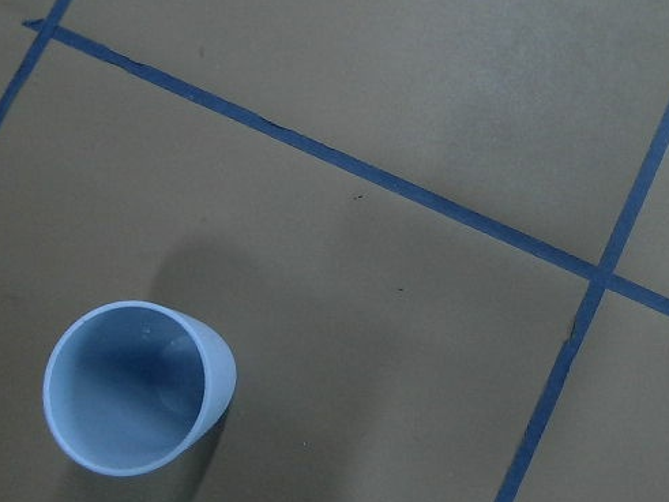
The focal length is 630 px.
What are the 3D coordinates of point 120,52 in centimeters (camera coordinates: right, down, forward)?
(-14.3, -13.3, 42.9)

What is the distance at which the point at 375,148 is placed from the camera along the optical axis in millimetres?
407

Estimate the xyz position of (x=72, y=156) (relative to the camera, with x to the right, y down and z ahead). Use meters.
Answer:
(-0.171, -0.062, 0.421)

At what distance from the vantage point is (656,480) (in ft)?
1.20

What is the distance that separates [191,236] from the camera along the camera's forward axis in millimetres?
408

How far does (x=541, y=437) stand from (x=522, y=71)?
0.23 metres

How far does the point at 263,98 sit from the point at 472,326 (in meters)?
0.20

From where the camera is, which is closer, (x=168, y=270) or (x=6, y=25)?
(x=168, y=270)

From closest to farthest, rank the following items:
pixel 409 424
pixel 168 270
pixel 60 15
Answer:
1. pixel 409 424
2. pixel 168 270
3. pixel 60 15

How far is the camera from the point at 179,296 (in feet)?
1.32

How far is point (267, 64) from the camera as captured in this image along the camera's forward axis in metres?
0.42

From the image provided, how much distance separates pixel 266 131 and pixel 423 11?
131 millimetres

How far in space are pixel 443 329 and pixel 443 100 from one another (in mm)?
148

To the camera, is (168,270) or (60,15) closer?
(168,270)

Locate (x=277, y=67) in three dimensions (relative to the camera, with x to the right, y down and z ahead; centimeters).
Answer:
(-3.8, -12.1, 42.0)

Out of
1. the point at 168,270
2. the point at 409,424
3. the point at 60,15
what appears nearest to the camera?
the point at 409,424

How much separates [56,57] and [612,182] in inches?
14.76

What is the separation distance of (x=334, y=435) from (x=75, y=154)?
0.25m

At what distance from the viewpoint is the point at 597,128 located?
1.307ft

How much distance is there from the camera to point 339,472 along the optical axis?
381 millimetres

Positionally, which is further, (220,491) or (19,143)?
(19,143)

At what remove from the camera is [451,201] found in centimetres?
39.9

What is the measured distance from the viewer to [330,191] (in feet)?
1.33
